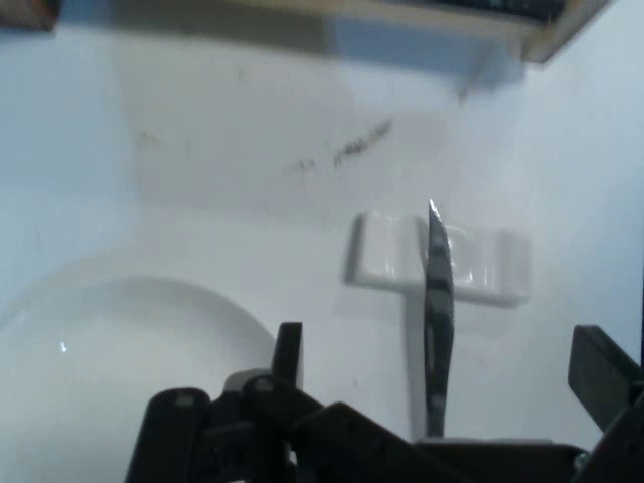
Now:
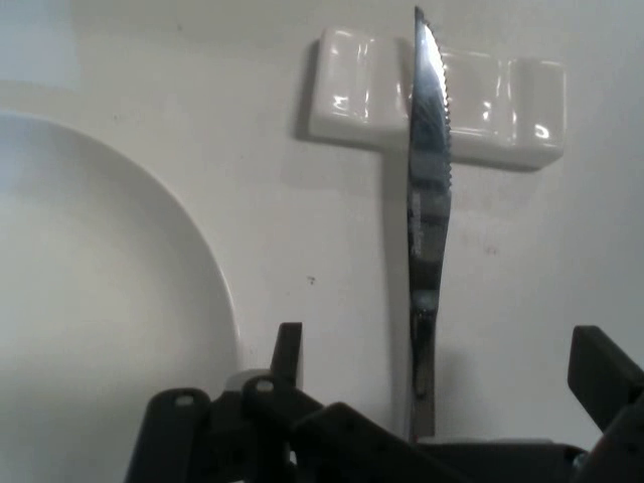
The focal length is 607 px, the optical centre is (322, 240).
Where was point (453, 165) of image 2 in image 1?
[455, 303]
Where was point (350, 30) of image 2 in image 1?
[384, 212]
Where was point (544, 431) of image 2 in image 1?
out of view
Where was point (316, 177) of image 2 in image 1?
[359, 310]
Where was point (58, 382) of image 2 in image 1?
hidden
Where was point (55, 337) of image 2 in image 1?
hidden
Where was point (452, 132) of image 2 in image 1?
[454, 281]
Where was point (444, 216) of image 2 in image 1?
[449, 342]
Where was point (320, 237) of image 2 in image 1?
[362, 353]
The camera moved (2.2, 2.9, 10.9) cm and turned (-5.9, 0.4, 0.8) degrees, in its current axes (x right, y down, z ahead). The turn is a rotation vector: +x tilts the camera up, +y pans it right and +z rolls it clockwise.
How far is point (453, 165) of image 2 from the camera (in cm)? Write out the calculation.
Same point in image 1: (455, 303)
Lens distortion: small
Without the rotation = (455, 303) rotated by (5.9, -0.4, -0.8) degrees = (450, 238)
Disparity in y = 238 - 165 = 73 px
Pixels from centre = 238 - 240 = -2 px
Depth = (focal length * move down - pixels from centre * move ahead) / disparity = (607 * 2.9 - (-2) * 10.9) / 73 = (1760.3 - (-21.8)) / 73 = 1782.1 / 73 = 24.4 cm
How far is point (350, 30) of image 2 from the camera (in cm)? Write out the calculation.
Same point in image 1: (384, 212)
Lens distortion: small
Without the rotation = (384, 212) rotated by (5.9, -0.4, -0.8) degrees = (379, 148)
Disparity in y = 148 - 30 = 118 px
Pixels from centre = 148 - 240 = -92 px
Depth = (focal length * move down - pixels from centre * move ahead) / disparity = (607 * 2.9 - (-92) * 10.9) / 118 = (1760.3 - (-1002.8)) / 118 = 2763.1 / 118 = 23.4 cm
